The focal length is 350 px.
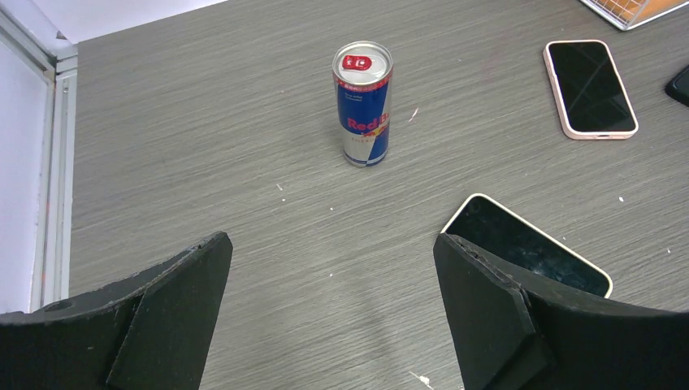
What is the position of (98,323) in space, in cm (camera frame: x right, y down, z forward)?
(-4.6, 2.4, 6.6)

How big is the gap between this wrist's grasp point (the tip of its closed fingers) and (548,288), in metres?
0.084

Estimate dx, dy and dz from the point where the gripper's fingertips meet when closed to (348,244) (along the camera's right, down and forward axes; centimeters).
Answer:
(0.8, 3.2, 21.9)

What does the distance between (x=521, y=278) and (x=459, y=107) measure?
38.0cm

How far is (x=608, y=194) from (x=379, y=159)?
0.809 ft

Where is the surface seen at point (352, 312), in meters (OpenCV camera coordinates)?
(0.007, 0.112, 0.337)

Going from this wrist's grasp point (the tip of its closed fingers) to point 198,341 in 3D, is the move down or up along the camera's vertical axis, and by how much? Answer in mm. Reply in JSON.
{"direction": "down", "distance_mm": 29}

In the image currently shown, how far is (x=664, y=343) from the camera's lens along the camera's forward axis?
5.0 centimetres

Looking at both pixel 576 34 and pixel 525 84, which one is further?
pixel 576 34

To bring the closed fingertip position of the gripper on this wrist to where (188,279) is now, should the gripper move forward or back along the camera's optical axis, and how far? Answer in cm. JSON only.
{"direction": "back", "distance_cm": 4.4}

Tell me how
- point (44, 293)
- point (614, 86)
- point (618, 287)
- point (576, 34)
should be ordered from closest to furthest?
1. point (618, 287)
2. point (44, 293)
3. point (614, 86)
4. point (576, 34)

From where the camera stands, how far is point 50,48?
0.553m

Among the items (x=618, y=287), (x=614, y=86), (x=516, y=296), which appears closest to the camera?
(x=516, y=296)

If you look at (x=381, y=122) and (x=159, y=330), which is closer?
(x=159, y=330)

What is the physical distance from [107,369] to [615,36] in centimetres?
62.7

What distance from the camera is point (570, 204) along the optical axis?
36.9cm

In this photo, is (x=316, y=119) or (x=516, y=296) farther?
(x=316, y=119)

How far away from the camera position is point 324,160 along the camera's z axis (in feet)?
1.366

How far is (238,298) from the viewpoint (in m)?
0.351

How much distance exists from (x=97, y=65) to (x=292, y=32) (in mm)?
299

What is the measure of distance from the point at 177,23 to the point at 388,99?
425 mm

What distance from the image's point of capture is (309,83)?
1.552 ft

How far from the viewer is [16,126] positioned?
1.528 feet

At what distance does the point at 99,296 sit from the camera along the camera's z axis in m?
0.081

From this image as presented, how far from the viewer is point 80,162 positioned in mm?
444

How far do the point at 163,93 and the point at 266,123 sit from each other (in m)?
0.165

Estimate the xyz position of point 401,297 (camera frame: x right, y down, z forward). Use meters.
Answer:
(0.055, 0.099, 0.340)
